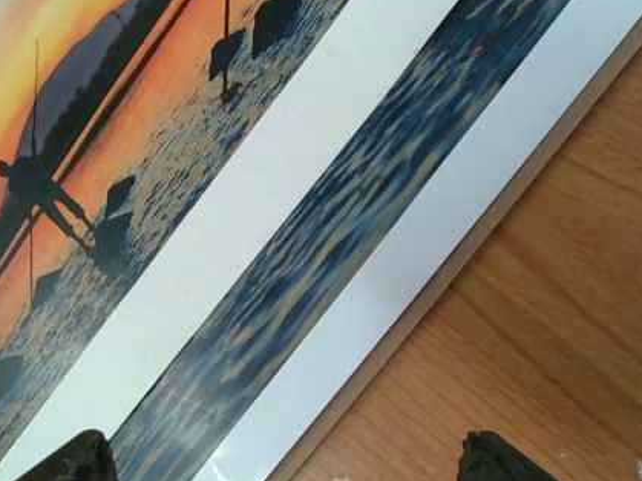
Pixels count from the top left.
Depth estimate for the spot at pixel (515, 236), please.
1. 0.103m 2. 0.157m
2

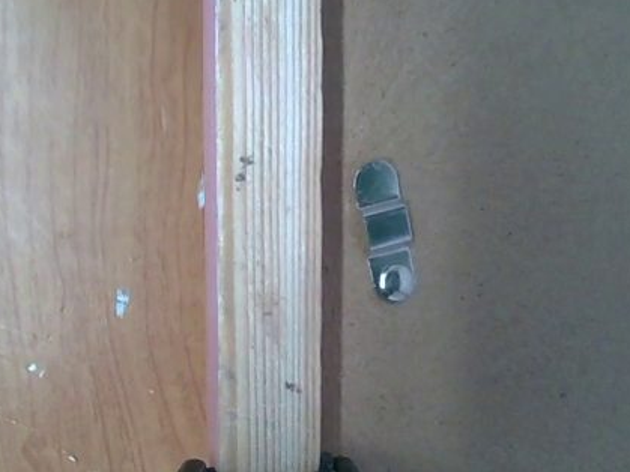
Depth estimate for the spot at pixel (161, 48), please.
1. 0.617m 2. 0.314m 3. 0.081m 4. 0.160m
4

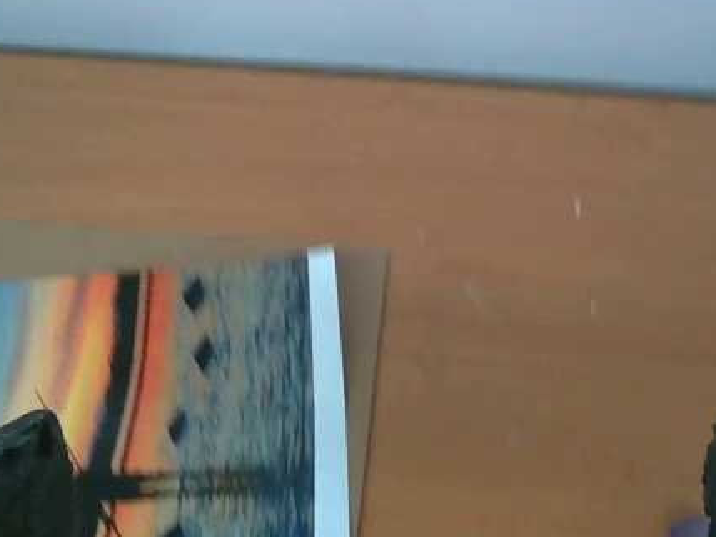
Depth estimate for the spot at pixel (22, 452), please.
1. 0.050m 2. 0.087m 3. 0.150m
2

